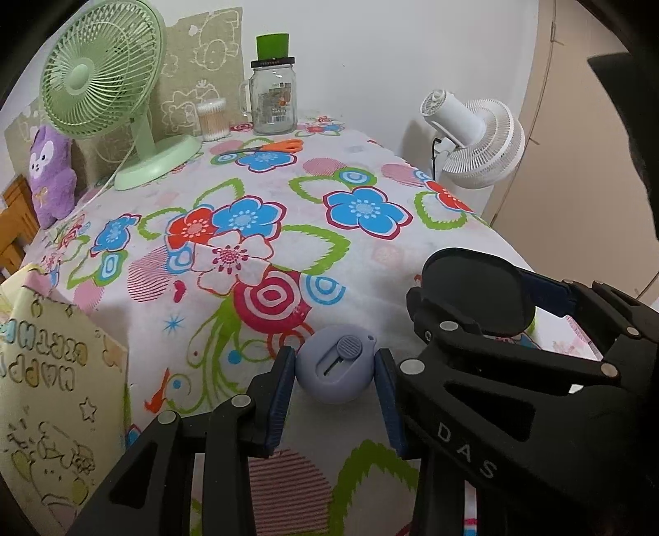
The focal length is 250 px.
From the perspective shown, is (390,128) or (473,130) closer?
(473,130)

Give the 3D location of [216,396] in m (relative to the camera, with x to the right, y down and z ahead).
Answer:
(-0.066, 0.061, 0.124)

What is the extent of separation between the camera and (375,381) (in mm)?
110

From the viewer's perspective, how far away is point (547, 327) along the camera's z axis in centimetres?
15.5

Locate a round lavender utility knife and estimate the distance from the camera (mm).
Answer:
[336, 363], 119 mm

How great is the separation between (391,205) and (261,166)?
17.1cm

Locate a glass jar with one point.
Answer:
[274,99]

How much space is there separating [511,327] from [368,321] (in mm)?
87

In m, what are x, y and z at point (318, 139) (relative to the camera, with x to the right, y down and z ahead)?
(-0.021, -0.232, 0.349)

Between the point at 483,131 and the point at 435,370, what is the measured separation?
2.196 feet

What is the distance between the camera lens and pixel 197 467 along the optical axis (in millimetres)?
96

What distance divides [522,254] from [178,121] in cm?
137.1

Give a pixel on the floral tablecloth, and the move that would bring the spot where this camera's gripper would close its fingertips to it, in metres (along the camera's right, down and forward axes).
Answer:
(268, 231), offset (-0.054, -0.083, 0.076)

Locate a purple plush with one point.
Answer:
[52, 177]

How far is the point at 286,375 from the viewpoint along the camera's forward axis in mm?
98

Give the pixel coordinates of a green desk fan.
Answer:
(103, 83)

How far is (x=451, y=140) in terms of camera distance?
515mm

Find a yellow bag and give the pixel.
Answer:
[45, 396]

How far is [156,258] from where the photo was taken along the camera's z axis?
0.185 m

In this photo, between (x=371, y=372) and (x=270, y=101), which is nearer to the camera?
(x=371, y=372)

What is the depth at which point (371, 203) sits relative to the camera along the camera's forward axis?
0.780 ft

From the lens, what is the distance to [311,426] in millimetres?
118

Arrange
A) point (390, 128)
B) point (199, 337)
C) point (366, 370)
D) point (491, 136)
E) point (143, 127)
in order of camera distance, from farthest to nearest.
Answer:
point (390, 128)
point (491, 136)
point (143, 127)
point (199, 337)
point (366, 370)
